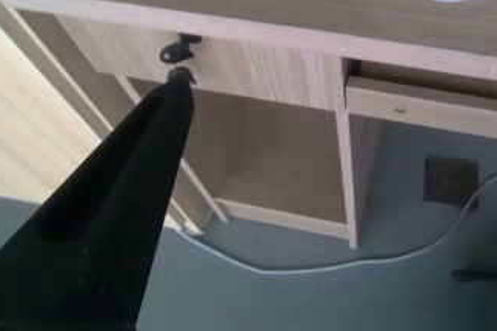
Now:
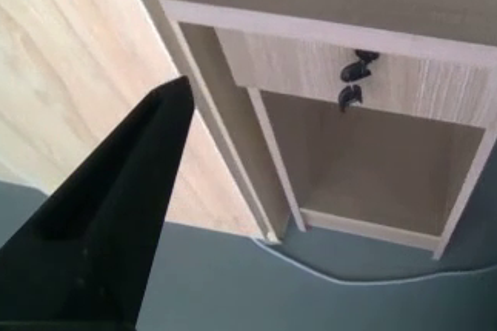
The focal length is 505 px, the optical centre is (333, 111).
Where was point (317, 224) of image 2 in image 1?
[238, 214]
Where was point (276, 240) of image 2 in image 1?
[198, 231]
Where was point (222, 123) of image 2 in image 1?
[97, 110]
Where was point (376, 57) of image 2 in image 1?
[198, 40]
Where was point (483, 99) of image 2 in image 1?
[309, 79]
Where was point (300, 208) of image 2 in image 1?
[215, 198]
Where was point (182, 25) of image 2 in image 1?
[21, 12]
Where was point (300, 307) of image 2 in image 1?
[218, 295]
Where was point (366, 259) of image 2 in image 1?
[286, 248]
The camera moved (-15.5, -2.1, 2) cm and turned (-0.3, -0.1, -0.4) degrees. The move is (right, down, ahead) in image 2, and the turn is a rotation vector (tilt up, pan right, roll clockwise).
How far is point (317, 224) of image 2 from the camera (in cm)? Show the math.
In image 1: (238, 214)
Lens distortion: small
Corrected for the turn = (238, 214) rotated by (0.3, 0.1, 0.4) degrees = (238, 211)
Parallax in x = 238 - 317 = -79 px
Pixels from centre = 238 - 333 = -95 px
Depth = (focal length * move right - pixels from centre * move ahead) / parallax = (505 * (-15.5) - (-95) * 2) / (-79) = (-7827.5 - (-190)) / (-79) = -7637.5 / (-79) = 96.7 cm
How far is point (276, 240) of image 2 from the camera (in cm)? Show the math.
In image 1: (198, 231)
Lens distortion: small
Corrected for the turn = (198, 231) rotated by (0.3, 0.1, 0.4) degrees = (198, 227)
Parallax in x = 198 - 276 = -78 px
Pixels from centre = 198 - 333 = -135 px
Depth = (focal length * move right - pixels from centre * move ahead) / parallax = (505 * (-15.5) - (-135) * 2) / (-78) = (-7827.5 - (-270)) / (-78) = -7557.5 / (-78) = 96.9 cm
